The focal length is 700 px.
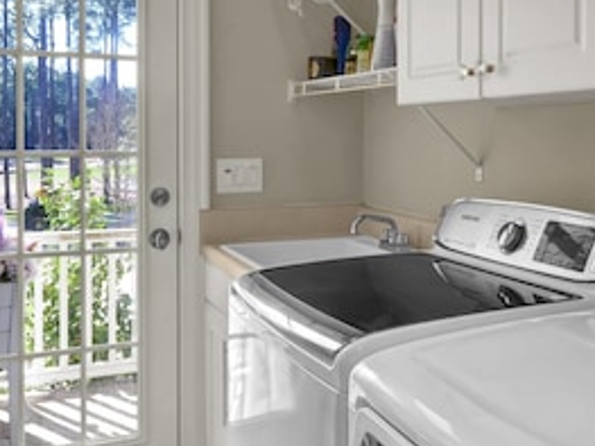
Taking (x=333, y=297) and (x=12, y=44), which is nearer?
(x=333, y=297)

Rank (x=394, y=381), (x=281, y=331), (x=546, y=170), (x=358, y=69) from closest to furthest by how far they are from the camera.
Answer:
(x=394, y=381) < (x=281, y=331) < (x=546, y=170) < (x=358, y=69)

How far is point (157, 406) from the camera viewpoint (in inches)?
101

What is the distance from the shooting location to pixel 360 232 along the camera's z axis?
2.65 metres

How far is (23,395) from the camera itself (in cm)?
246

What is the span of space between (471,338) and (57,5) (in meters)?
1.87

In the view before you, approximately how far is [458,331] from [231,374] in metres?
0.76

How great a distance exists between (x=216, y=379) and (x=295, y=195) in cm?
70

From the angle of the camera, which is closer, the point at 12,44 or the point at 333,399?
the point at 333,399

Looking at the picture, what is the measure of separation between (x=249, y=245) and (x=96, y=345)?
64 centimetres

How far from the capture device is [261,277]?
1595mm

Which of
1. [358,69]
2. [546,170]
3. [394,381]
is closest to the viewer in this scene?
[394,381]

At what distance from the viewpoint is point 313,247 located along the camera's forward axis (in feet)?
7.71

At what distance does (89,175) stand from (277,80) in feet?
2.41

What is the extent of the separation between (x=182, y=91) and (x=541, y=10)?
4.97ft

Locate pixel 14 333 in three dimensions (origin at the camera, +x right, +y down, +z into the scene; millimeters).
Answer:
(-905, 343, 2425)

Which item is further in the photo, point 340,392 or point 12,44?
point 12,44

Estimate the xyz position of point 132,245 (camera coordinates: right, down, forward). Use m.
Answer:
(-0.56, 0.07, 2.51)

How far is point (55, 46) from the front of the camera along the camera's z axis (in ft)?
7.68

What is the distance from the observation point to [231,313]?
5.64 feet

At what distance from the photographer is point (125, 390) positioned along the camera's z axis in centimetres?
256

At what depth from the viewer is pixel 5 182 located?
7.70 ft

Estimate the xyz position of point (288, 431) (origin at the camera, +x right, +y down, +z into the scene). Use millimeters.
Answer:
(-11, 373, 1351)
